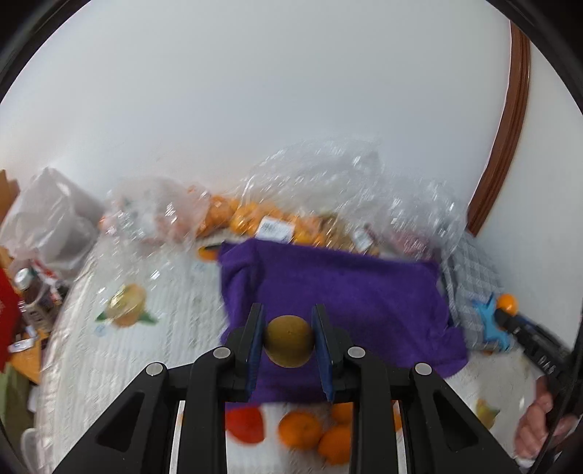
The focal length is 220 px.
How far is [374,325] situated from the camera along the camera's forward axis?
0.942 ft

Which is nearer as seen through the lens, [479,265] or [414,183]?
[414,183]

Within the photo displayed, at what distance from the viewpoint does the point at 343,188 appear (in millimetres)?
409

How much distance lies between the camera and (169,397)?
0.198ft

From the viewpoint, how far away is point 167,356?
0.653ft

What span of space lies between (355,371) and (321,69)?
449 mm

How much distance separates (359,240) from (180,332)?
0.321 meters

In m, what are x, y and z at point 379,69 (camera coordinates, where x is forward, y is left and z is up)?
(0.308, -0.184, 0.365)

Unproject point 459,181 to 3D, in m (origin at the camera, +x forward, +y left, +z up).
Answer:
(0.493, -0.506, 0.211)

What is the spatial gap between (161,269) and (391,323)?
34.0 centimetres

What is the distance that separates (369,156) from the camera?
420 mm

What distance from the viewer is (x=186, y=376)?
67 millimetres

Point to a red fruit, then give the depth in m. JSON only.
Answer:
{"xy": [246, 425], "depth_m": 0.166}

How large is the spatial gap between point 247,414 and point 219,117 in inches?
17.51

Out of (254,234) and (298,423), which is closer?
(298,423)

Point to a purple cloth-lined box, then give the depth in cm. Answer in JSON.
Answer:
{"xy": [346, 292], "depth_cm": 32.7}

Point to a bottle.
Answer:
[26,281]

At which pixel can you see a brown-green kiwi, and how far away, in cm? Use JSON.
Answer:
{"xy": [289, 341], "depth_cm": 10.1}

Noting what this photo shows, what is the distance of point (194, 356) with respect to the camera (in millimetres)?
209

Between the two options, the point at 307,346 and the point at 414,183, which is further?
the point at 414,183

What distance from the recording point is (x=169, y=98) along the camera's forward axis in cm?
29.6
